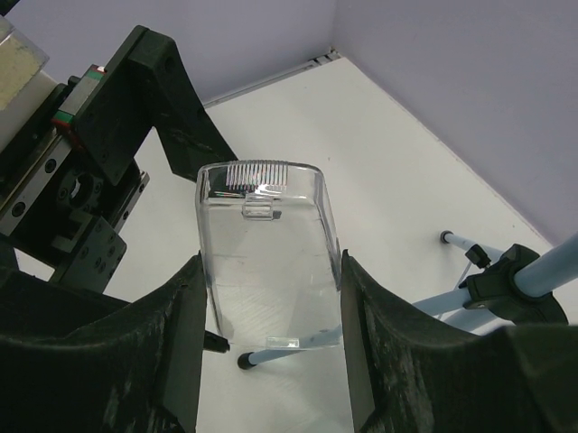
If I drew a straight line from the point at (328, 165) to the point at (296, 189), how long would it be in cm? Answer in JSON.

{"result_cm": 49.6}

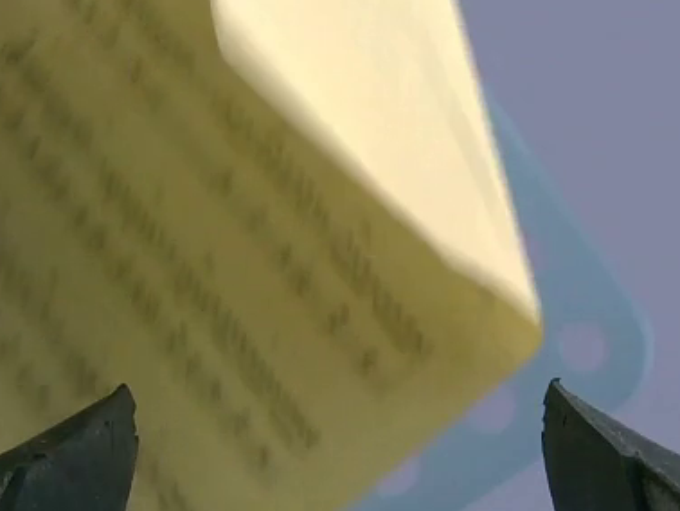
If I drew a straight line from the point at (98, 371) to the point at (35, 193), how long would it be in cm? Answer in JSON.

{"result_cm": 5.2}

